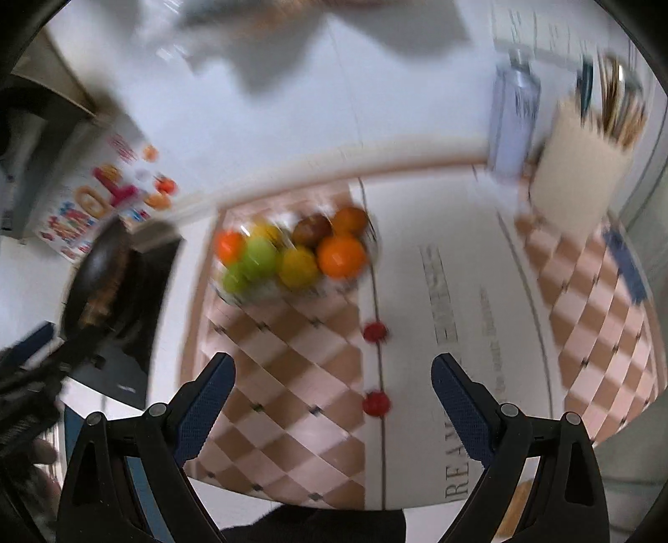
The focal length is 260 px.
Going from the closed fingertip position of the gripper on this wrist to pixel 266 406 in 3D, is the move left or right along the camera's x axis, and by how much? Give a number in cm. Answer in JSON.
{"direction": "left", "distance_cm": 9.1}

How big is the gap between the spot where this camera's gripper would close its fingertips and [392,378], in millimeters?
197

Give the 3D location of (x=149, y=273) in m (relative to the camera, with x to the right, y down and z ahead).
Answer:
(-0.448, -0.025, 0.517)

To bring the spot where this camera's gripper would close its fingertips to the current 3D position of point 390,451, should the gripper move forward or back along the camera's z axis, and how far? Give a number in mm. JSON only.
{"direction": "forward", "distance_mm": 123}

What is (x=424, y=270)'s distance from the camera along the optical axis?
1.144 feet

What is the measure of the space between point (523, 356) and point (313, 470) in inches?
11.95

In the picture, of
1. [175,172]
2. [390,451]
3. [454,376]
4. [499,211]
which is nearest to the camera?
[454,376]

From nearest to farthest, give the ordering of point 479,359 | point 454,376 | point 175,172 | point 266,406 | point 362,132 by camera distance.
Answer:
point 454,376, point 479,359, point 266,406, point 362,132, point 175,172

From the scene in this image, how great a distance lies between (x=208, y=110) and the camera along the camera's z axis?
342mm

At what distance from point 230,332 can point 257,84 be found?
0.411 meters

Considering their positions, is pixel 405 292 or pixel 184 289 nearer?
pixel 405 292

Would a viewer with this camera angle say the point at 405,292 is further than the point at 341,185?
No

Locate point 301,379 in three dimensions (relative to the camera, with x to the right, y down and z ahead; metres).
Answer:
(-0.040, 0.126, 0.323)

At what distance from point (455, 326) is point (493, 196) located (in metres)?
0.245

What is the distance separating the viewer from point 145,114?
309 mm

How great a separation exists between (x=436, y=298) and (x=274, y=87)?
41.3 centimetres

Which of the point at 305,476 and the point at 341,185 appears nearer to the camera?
the point at 305,476

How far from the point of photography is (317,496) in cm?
24.1

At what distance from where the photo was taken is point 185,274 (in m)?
0.478

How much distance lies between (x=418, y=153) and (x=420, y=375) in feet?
1.316

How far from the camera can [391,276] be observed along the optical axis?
358 millimetres

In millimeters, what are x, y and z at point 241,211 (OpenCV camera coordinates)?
(-197, -155, 517)

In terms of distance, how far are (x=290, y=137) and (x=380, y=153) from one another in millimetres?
173

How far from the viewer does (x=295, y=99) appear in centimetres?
34.9

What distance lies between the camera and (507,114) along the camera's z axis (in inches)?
10.68

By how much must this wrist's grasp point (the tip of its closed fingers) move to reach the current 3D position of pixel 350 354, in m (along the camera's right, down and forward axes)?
(0.023, 0.055, 0.193)

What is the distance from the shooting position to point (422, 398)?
0.894 ft
